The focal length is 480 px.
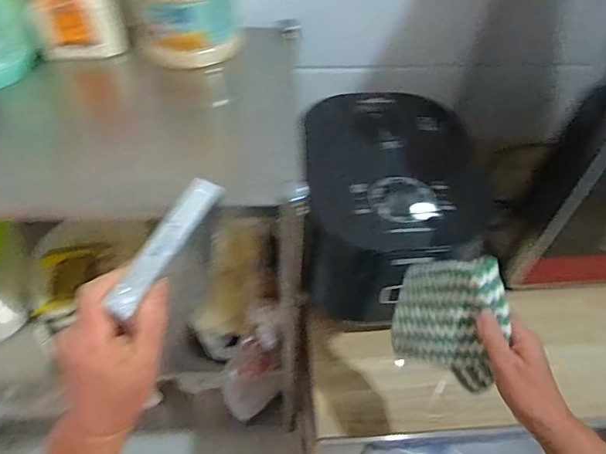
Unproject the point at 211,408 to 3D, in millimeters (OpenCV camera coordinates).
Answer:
(-241, 480, 1263)

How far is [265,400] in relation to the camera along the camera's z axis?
118.3 cm

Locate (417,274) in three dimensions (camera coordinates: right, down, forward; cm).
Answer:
(12.4, 5.1, 51.5)

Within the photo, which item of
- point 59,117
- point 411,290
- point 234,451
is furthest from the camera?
point 234,451

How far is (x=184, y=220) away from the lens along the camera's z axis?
354 mm

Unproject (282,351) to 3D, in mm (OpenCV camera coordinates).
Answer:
(-37, 227, 869)

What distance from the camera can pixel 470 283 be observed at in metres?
0.43

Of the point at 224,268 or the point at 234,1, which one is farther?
the point at 224,268

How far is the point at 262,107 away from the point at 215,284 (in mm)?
368

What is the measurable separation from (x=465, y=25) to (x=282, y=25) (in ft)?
1.05

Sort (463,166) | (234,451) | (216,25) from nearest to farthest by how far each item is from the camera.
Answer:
(216,25) < (463,166) < (234,451)

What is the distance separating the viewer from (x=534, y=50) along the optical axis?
0.77 meters

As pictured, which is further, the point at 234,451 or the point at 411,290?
the point at 234,451

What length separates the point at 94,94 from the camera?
752mm

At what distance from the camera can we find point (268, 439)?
1.21 m

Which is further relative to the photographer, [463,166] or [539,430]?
[463,166]

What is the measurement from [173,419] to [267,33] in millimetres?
1019

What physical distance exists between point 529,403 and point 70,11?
2.366 ft

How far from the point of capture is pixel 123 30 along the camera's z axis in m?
0.70

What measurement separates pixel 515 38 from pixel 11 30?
75.5 cm

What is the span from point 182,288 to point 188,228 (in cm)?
62.0

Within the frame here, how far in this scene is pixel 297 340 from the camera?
814 millimetres

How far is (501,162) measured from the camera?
3.070 ft
